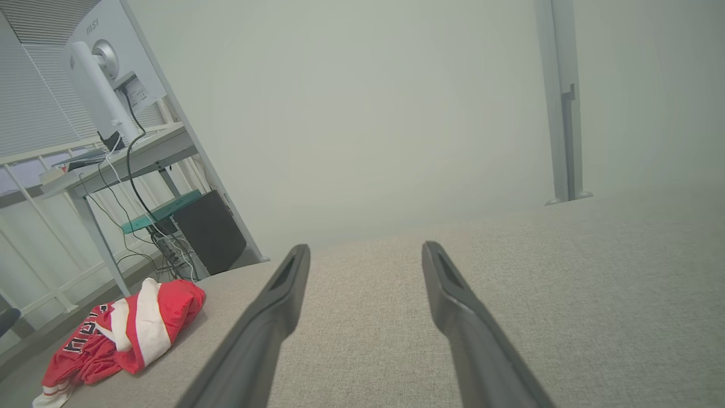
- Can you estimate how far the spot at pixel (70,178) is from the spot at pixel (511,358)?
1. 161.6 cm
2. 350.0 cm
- 1
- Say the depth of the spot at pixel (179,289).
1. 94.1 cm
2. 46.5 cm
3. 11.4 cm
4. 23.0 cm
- 2
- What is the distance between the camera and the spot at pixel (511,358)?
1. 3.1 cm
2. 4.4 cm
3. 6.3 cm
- 3
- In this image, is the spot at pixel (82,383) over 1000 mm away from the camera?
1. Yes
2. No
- 2
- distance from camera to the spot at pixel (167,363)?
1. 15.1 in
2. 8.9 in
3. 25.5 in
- 1
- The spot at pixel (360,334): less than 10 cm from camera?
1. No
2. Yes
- 1
